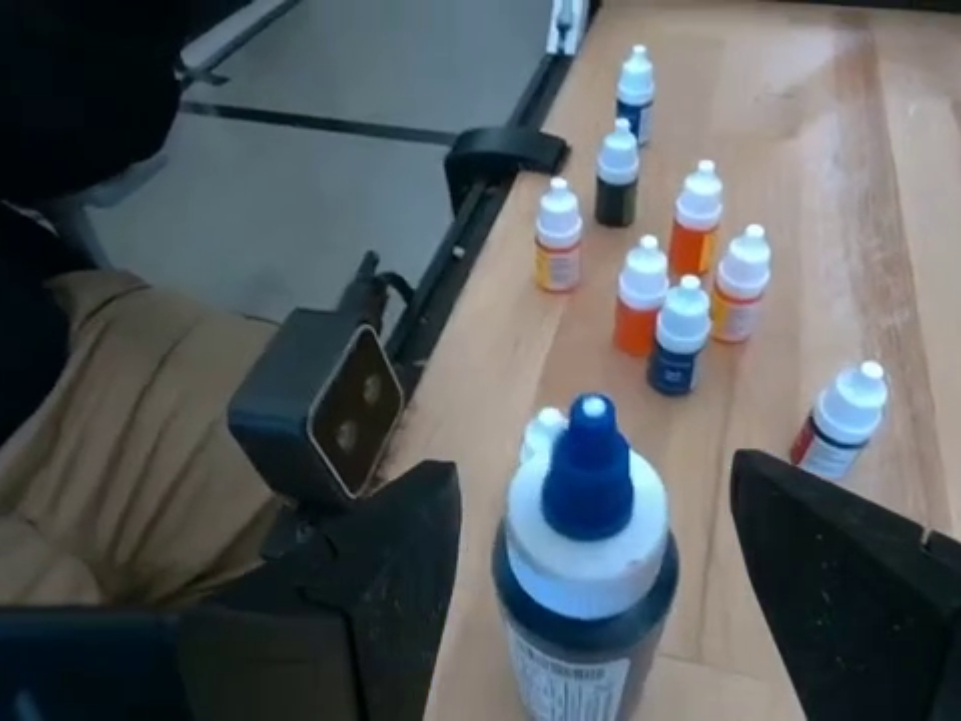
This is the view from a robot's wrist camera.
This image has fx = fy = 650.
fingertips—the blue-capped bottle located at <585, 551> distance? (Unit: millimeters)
14 millimeters
